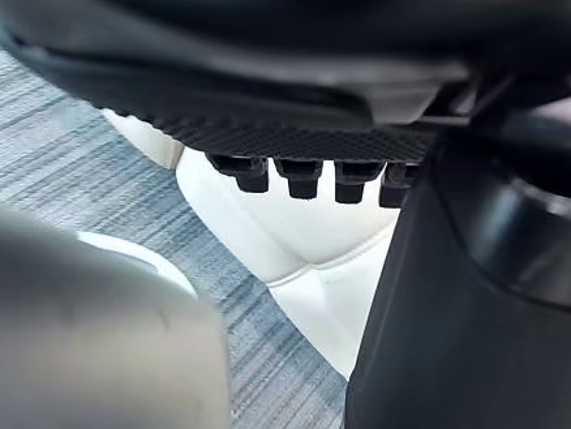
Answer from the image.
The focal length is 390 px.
Prompt: Need depth of point (141,322) from the camera. In m, please. Format: JSON
Response: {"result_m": 0.108}

Prompt: Need depth of point (243,137) from the camera. In m, please. Format: JSON
Response: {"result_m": 0.071}

Prompt: Need depth of point (279,364) from the camera. In m, please. Format: JSON
Response: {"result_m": 0.606}

Prompt: Need depth of point (46,163) from the camera. In m, please. Format: JSON
Response: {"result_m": 0.590}

